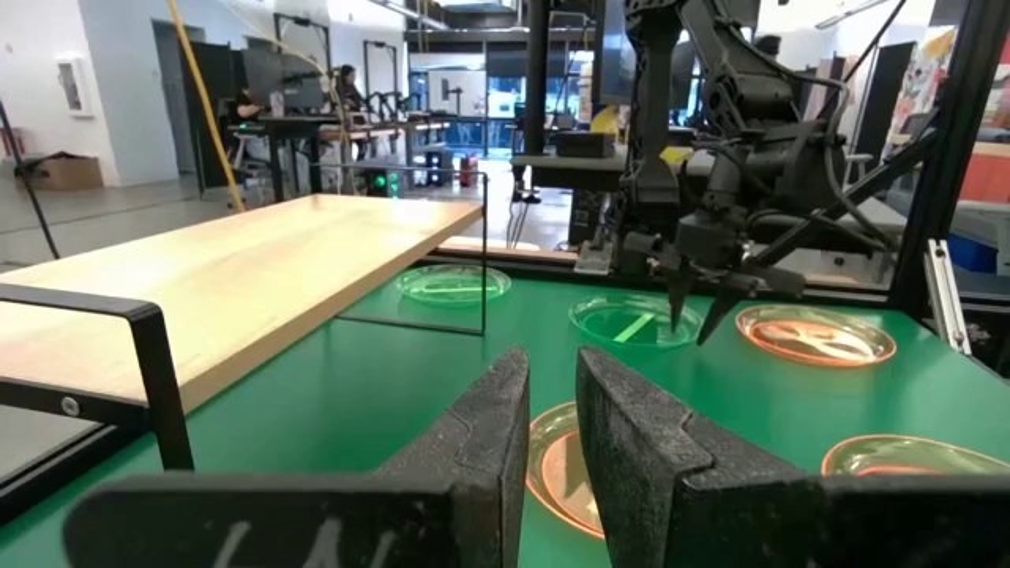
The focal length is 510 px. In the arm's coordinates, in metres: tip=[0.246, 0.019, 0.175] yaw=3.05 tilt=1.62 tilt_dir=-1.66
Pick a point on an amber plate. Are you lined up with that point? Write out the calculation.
Amber plate: at (881, 455)
Where the gripper would land if lowered straight down: below the image
Gap right in the image ≈ 0.275 m
Gap up in the image ≈ 0.233 m
Image right, in the arm's axes = (cos(yaw), sin(yaw)) = (cos(3.05), sin(3.05)) = (-0.996, 0.091)
Image up, in the arm's axes = (-sin(yaw), cos(yaw)) = (-0.091, -0.996)
Move = gap right · image right + gap up · image up = 0.275 · (-0.996, 0.091) + 0.233 · (-0.091, -0.996) = (-0.295, -0.207) m
New position = tip + move = (0.246, 0.019) + (-0.295, -0.207) = (-0.049, -0.188) m
Distance to move = √((-0.295)² + (-0.207)²) = 0.360 m
Lined up (within 0.02 m)? 0.360 ≥ 0.02, so no
